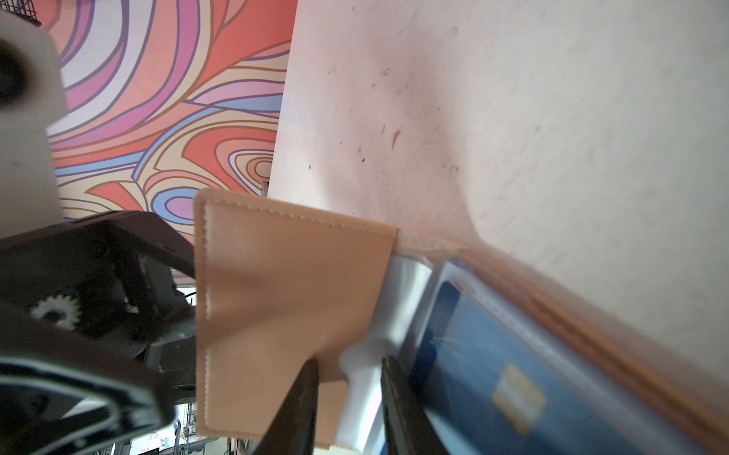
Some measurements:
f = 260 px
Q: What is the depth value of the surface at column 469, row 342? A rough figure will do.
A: Its depth is about 7 cm.
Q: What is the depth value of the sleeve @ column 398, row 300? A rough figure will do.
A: Its depth is about 9 cm.
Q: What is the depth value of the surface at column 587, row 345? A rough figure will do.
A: Its depth is about 5 cm.
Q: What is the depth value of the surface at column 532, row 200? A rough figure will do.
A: Its depth is about 6 cm.
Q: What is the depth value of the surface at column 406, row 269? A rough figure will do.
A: Its depth is about 9 cm.
